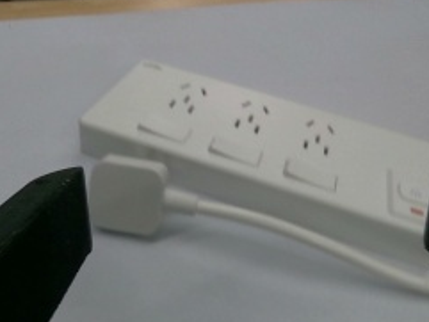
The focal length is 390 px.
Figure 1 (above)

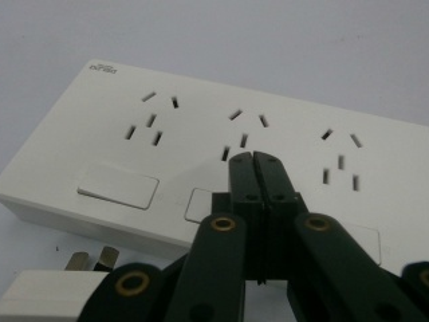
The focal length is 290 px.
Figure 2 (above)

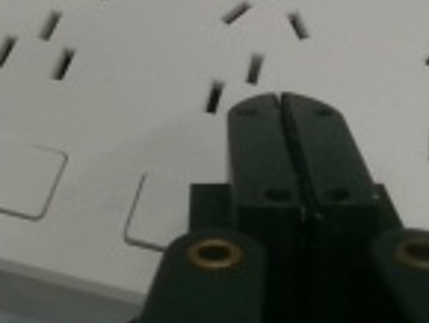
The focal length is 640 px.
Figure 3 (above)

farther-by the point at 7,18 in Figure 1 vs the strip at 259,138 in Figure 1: 16.6 cm
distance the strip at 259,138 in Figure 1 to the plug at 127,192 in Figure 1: 8.8 cm
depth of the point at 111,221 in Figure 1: 19.4 cm
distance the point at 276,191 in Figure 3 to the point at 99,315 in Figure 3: 5.0 cm
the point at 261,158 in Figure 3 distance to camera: 8.8 cm
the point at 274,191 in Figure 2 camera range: 8.1 cm
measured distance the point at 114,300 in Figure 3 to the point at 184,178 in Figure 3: 2.4 cm
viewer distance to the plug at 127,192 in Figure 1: 18.9 cm
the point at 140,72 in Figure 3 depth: 12.9 cm
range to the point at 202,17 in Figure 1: 42.0 cm
